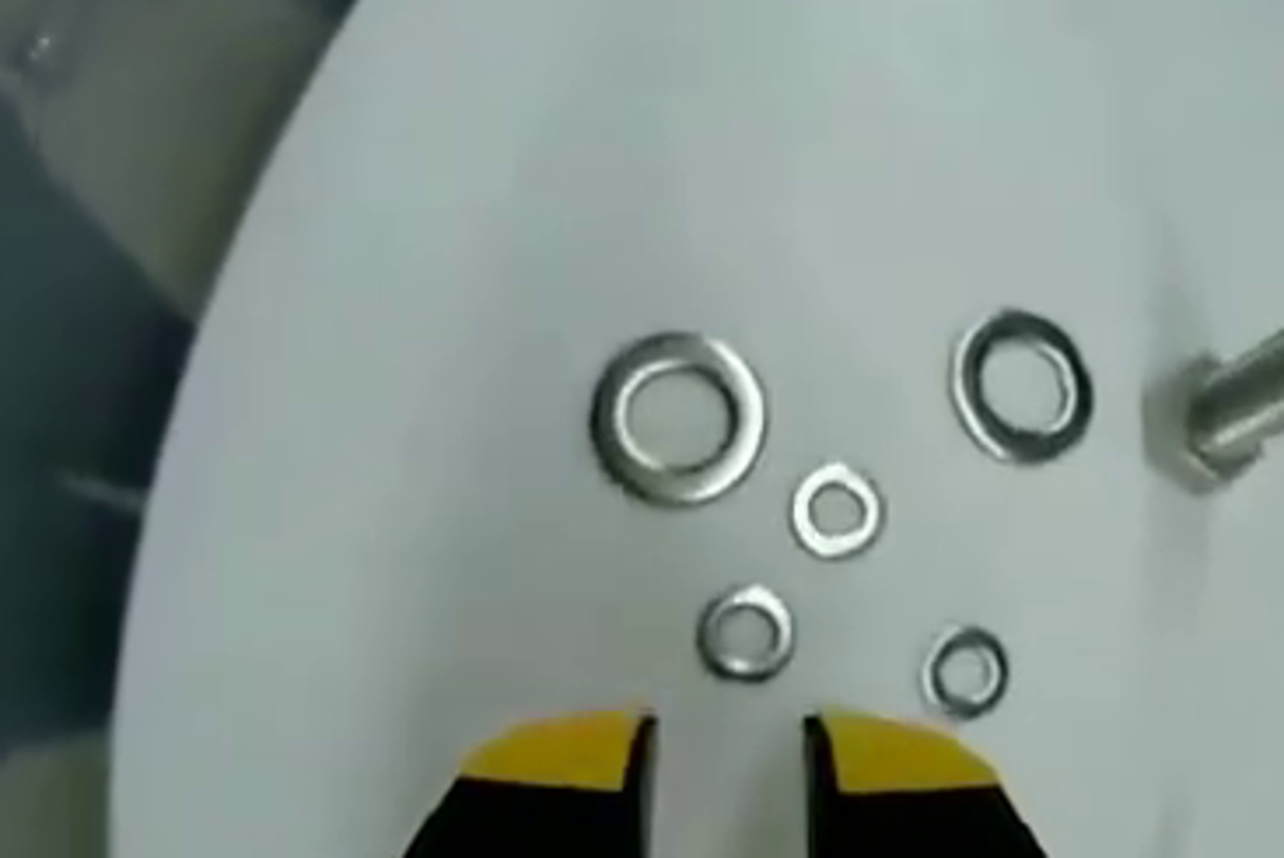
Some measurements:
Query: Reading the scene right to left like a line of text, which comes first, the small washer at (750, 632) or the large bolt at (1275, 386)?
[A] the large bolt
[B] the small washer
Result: A
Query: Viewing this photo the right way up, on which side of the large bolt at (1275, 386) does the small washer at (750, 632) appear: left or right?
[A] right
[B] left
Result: B
